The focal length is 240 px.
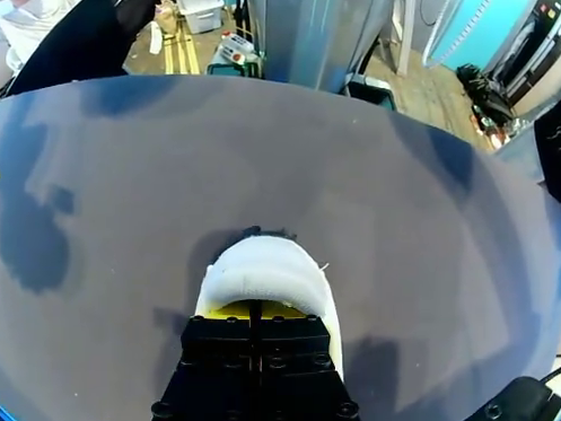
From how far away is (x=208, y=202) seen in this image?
20.1 centimetres

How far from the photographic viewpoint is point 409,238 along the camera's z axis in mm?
209

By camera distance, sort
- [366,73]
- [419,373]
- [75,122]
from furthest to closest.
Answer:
[366,73]
[75,122]
[419,373]

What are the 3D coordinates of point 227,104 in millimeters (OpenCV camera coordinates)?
(-55, -114, 234)

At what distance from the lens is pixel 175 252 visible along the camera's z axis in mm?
186

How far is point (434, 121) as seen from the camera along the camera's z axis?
127.3 cm

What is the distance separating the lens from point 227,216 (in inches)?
7.85

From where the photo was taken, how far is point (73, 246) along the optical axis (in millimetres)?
173

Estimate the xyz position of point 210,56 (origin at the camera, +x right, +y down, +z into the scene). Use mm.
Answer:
(-427, -985, 1253)

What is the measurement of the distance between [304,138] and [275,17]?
1.342ft

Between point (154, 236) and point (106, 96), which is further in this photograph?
point (106, 96)

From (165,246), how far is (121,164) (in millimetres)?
104

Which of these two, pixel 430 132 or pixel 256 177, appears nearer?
pixel 256 177

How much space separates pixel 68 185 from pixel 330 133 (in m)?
0.298

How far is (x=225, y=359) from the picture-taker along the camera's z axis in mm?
63

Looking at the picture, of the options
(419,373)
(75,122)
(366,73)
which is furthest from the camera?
(366,73)

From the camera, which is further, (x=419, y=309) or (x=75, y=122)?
(x=75, y=122)

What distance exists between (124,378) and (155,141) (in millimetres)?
241

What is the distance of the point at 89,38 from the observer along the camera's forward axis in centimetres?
37.2

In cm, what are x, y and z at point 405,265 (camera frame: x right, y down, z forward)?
(12.0, 5.3, 20.1)

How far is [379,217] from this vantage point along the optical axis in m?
0.212

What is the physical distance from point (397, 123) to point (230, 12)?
1.942 m
